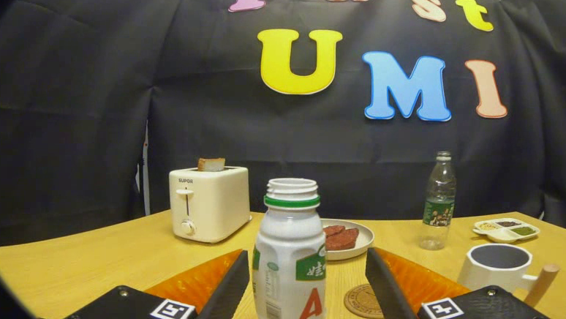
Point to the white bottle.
column 289, row 266
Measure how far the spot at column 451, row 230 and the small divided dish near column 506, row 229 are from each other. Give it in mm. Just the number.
148
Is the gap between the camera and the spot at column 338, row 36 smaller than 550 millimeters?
No.
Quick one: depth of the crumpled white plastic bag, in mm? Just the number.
No crumpled white plastic bag in this image.
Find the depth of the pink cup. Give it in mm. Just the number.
No pink cup in this image.
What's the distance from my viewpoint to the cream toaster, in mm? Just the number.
396
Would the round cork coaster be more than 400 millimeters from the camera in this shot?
No.
